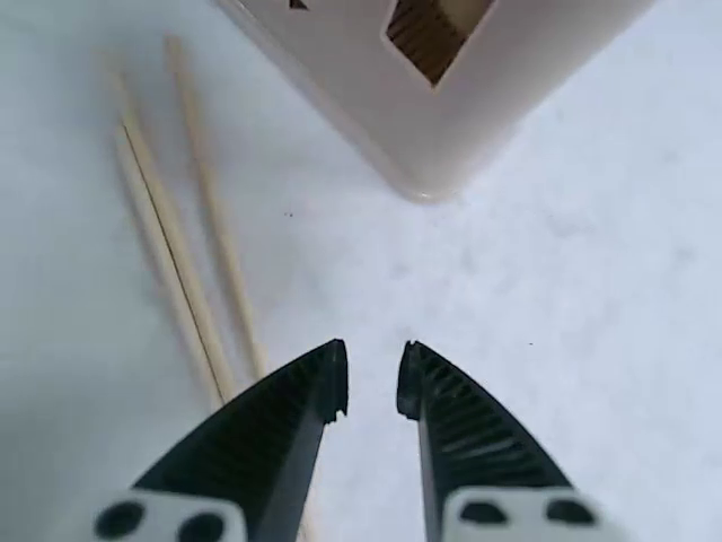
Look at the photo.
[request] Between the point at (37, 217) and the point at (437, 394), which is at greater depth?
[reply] point at (37, 217)
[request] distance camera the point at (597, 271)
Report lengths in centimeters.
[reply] 21.9
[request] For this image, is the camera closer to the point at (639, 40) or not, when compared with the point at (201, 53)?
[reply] no
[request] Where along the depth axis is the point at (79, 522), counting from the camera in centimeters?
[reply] 7.1
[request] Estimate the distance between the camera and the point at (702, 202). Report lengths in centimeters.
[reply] 23.8
